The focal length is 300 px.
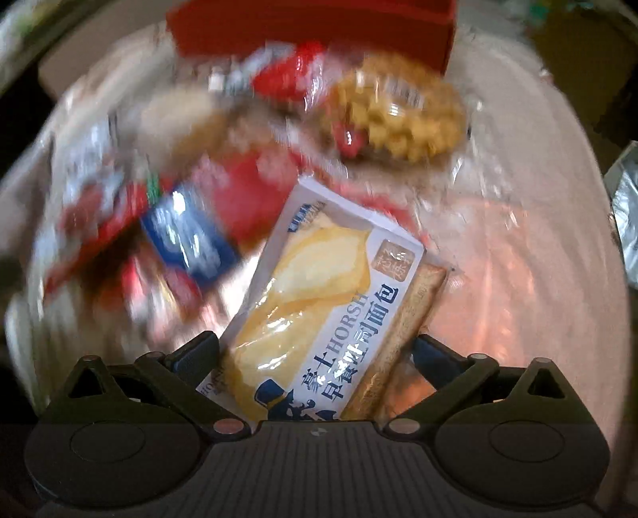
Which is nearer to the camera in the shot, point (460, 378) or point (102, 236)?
point (460, 378)

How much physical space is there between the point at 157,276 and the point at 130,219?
4.0cm

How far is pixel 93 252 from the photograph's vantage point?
15.3 cm

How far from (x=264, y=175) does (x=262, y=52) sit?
0.149 meters

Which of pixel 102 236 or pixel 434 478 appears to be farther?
pixel 102 236

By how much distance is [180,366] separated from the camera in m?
0.091

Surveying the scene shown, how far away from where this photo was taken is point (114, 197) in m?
0.164

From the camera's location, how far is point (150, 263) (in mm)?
163

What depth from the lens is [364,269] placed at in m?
0.134

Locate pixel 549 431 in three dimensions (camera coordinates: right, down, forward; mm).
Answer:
(49, 35, 42)

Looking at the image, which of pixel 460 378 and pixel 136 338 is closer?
pixel 460 378

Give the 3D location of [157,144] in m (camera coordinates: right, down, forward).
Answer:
(-0.092, -0.072, 0.142)

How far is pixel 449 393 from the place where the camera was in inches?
2.65

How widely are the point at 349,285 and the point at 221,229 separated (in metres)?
0.077

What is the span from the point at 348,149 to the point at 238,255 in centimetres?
9.0

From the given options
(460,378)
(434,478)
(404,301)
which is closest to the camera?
(434,478)

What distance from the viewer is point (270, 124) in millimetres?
183

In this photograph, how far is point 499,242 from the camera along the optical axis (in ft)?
0.515

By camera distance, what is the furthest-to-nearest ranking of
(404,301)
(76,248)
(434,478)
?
(76,248) > (404,301) > (434,478)

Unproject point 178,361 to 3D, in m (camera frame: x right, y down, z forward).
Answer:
(-0.048, 0.031, 0.091)

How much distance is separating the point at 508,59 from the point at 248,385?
397 millimetres

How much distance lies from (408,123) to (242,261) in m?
0.123

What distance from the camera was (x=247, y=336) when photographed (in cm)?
12.6
